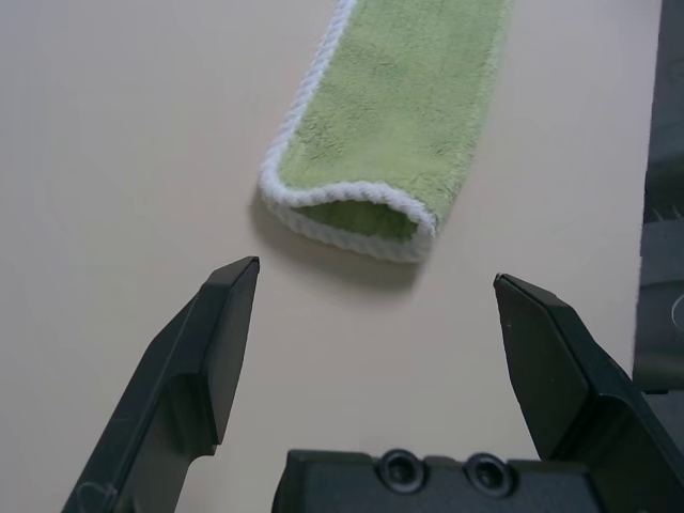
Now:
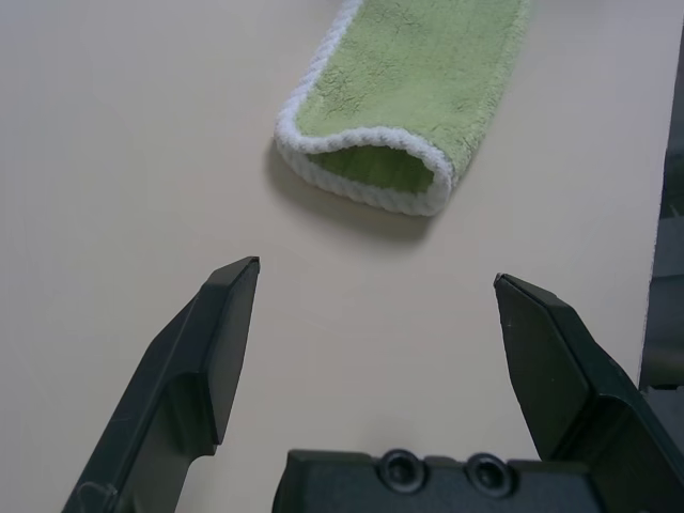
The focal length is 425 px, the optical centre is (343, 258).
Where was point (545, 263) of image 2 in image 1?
hidden
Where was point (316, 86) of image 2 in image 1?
[297, 132]
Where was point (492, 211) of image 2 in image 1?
[476, 253]
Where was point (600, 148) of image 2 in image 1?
[576, 184]
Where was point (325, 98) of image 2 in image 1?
[306, 145]
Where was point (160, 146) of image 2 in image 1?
[144, 202]
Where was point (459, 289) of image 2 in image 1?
[448, 335]
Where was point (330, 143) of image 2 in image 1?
[314, 198]
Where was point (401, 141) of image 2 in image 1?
[383, 197]
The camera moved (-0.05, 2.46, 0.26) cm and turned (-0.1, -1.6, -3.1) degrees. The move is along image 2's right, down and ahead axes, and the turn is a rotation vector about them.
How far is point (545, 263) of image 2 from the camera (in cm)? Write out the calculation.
Match in image 1: hidden, so can't triangulate
Depth: about 19.7 cm
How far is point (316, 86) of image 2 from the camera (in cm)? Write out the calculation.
Match in image 1: (297, 132)
Lens distortion: small
With the camera's turn undone = (297, 132) rotated by (0.1, 1.6, 3.1) degrees = (316, 130)
Disparity in y = 130 - 86 = 44 px
Pixels from centre = 130 - 258 = -128 px
Depth = (focal length * move down - pixels from centre * move ahead) / disparity = (425 * 2.46 - (-128) * 0.26) / 44 = (1045.5 - (-33.28)) / 44 = 1078.78 / 44 = 24.5 cm
